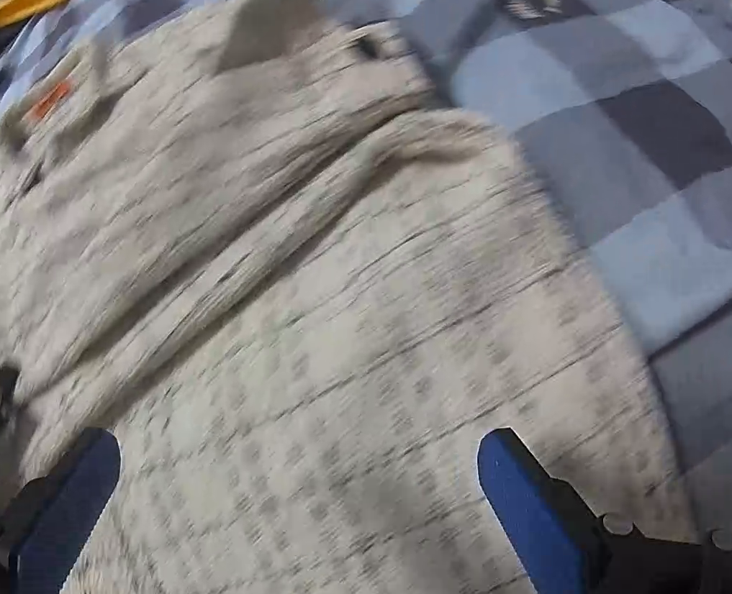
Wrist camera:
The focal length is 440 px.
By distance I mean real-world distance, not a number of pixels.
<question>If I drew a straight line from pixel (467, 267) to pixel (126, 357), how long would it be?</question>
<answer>Approximately 15.5 cm</answer>
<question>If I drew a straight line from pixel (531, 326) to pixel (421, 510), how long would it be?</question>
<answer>Approximately 7.6 cm</answer>
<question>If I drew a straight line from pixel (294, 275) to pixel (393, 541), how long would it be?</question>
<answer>Approximately 11.1 cm</answer>
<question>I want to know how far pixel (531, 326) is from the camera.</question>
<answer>Approximately 15.5 cm</answer>
